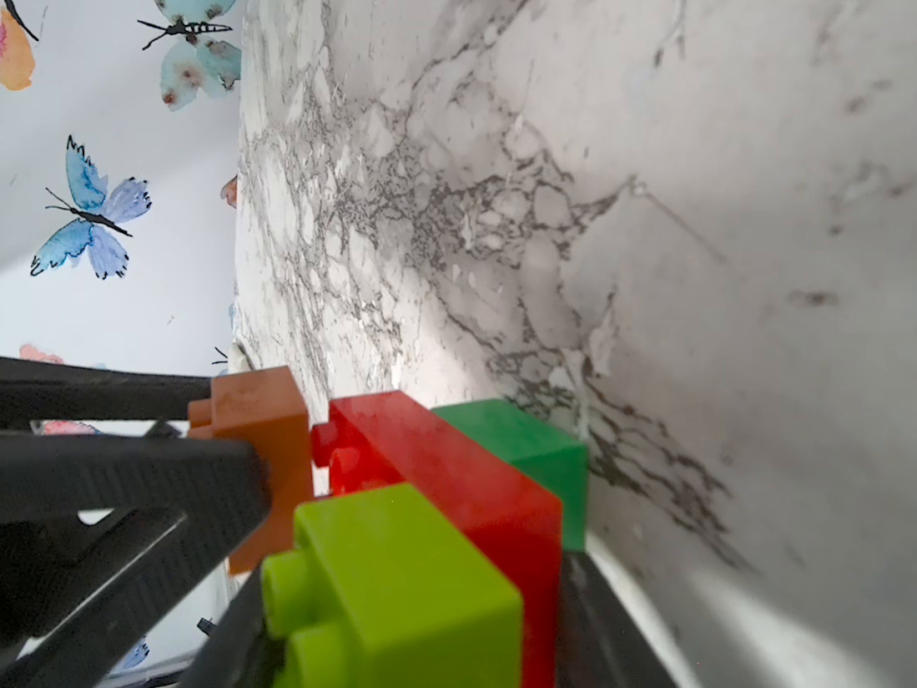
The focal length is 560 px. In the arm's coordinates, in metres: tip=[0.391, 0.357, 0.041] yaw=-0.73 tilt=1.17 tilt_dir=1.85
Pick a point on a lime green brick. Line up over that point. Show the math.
Lime green brick: at (385, 614)
Going straight down, the gripper lands at: (564, 553)
Error right in the picture: about 0.030 m (as if seen from straight overhead; perspective puts the point's pixel left of the landing spot)
Error up in the picture: about 0.013 m (as if seen from straight overhead; perspective puts the point's pixel below the landing spot)
Picture right, in the arm's axes = (cos(yaw), sin(yaw)) = (cos(-0.73), sin(-0.73)) = (0.745, -0.667)
Picture up, in the arm's axes = (-sin(yaw), cos(yaw)) = (0.667, 0.745)
Move = error right * picture right + error up * picture up = 0.030 * (0.745, -0.667) + 0.013 * (0.667, 0.745) = (0.031, -0.010) m
Goal = tip + move = (0.391, 0.357) + (0.031, -0.010) = (0.422, 0.347) m
Distance to move = sqrt(0.031^2 + (-0.010)^2) = 0.033 m
Already lined up (within 0.02 m)? 0.033 >= 0.02, so no
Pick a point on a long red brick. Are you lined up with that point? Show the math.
Long red brick: at (458, 493)
Going straight down, the gripper lands at: (564, 553)
Error right in the picture: about 0.009 m (as if seen from straight overhead; perspective puts the point's pixel left of the landing spot)
Error up in the picture: about 0.017 m
Picture right, in the arm's axes = (cos(yaw), sin(yaw)) = (cos(-0.73), sin(-0.73)) = (0.745, -0.667)
Picture up, in the arm's axes = (-sin(yaw), cos(yaw)) = (0.667, 0.745)
Move = error right * picture right + error up * picture up = 0.009 * (0.745, -0.667) + 0.017 * (0.667, 0.745) = (0.018, 0.007) m
Goal = tip + move = (0.391, 0.357) + (0.018, 0.007) = (0.409, 0.364) m
Distance to move = sqrt(0.018^2 + 0.007^2) = 0.019 m
Lined up (within 0.02 m)? 0.019 < 0.02, so yes
